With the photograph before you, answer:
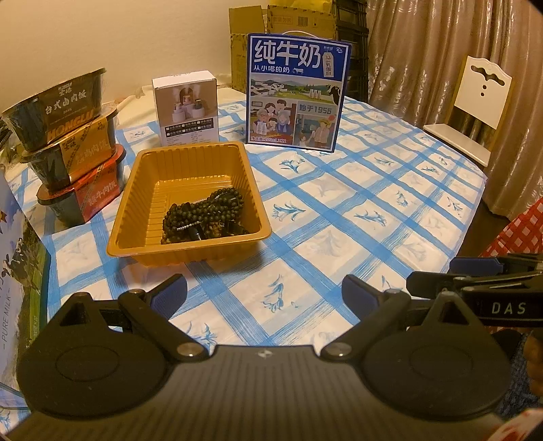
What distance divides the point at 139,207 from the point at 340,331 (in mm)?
352

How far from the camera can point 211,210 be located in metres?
0.367

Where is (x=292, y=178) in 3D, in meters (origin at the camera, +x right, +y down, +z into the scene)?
(0.057, -0.073, 0.510)

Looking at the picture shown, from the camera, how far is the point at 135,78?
1009 millimetres

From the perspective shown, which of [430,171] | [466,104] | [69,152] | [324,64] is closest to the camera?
[69,152]

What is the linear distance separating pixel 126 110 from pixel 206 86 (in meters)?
0.576

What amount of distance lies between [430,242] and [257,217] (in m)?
0.315

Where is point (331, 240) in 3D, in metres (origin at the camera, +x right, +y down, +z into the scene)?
(0.104, 0.039, 0.385)

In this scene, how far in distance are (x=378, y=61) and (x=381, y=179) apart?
5.430 ft

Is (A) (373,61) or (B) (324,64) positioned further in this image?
(A) (373,61)

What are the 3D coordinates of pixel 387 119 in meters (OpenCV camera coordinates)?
(0.491, -0.378, 0.873)

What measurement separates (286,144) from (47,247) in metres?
0.580

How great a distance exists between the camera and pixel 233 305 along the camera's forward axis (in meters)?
0.297

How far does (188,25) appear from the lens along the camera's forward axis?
3.218 feet

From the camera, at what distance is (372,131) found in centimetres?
75.7

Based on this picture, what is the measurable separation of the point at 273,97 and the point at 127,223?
0.418 metres

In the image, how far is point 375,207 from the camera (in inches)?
17.79

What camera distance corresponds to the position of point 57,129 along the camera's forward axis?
0.920 ft

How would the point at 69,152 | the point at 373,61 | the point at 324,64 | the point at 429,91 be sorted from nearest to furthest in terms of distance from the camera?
1. the point at 69,152
2. the point at 324,64
3. the point at 429,91
4. the point at 373,61

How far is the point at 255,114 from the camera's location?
0.575m

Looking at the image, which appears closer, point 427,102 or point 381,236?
point 381,236

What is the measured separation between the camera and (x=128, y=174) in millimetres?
514
